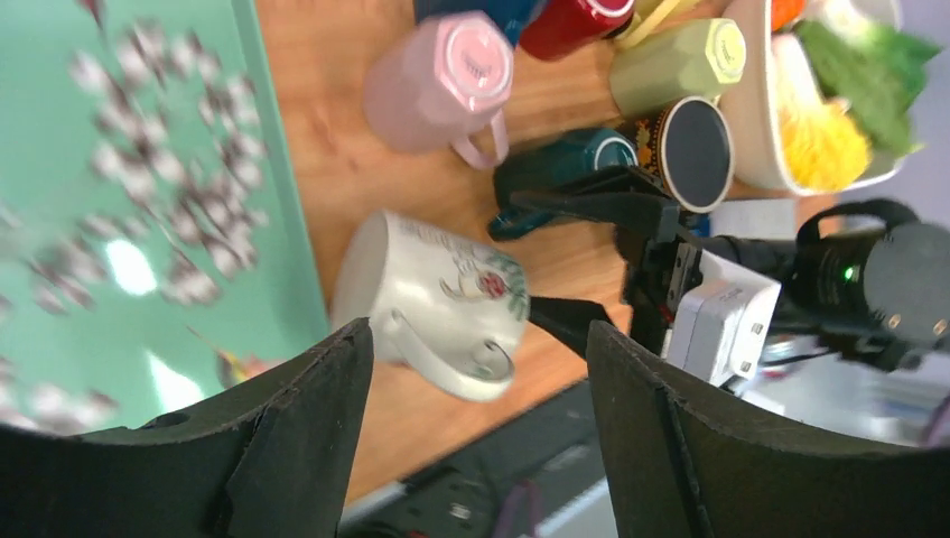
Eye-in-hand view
Tell me the name of whichever is farther from the gripper's fingertips, the white mug near <437, 288> or the tray near <163, 297>.
the tray
Out of the red mug near <552, 30> and the pink mug near <437, 89>, which is farther from where the gripper's fingertips are?
the red mug
